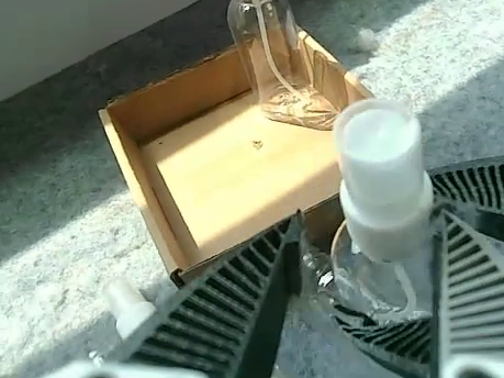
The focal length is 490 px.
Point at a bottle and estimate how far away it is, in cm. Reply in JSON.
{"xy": [261, 18], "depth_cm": 31.0}
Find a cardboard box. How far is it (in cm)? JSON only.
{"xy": [214, 171], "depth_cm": 33.8}
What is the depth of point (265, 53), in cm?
32.8
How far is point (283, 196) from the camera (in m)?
0.32
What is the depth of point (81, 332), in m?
0.28
